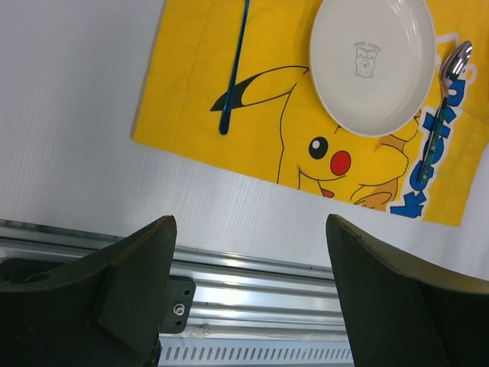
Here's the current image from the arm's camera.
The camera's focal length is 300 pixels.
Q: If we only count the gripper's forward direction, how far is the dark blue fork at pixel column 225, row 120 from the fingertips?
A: 19.4 cm
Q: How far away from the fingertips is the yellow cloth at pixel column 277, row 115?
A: 23.9 cm
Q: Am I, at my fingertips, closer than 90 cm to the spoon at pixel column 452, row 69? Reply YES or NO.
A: YES
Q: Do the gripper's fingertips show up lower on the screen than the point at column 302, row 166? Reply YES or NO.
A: YES
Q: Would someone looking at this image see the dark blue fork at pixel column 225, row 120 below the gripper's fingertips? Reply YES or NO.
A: NO
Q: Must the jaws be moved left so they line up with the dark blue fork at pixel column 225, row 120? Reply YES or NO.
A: YES
